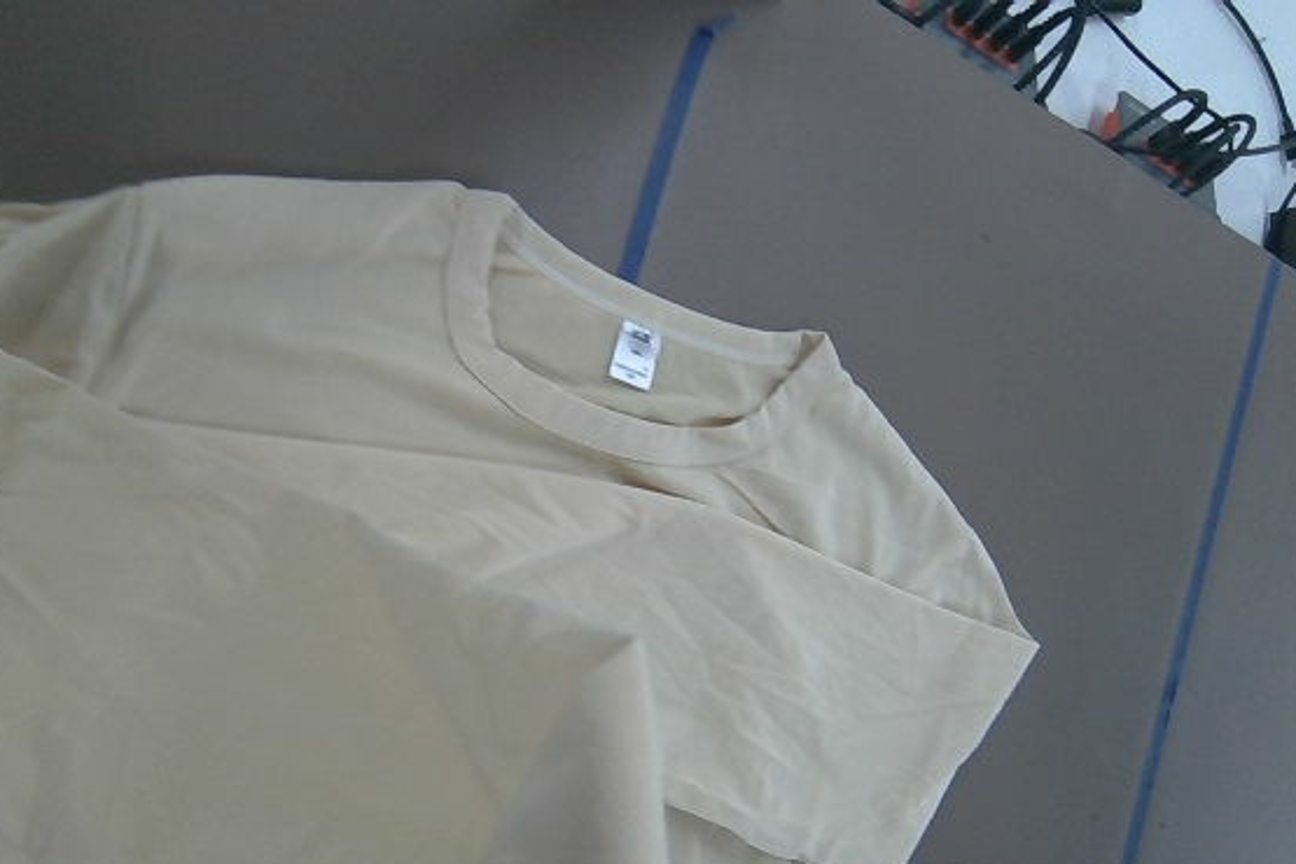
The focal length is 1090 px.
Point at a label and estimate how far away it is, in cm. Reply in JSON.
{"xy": [638, 349], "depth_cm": 47.0}
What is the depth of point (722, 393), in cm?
48.9
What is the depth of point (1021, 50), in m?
0.619
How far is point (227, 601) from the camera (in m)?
0.300
